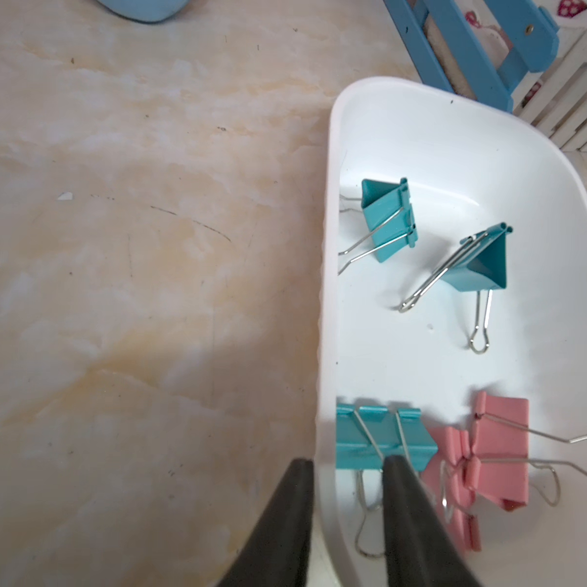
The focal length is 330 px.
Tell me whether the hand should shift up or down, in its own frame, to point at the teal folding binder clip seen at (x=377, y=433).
You'd move down.

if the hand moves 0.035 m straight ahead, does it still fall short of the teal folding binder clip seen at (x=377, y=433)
Yes.

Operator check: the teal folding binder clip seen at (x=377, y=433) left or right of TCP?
Right, as far as I can tell.

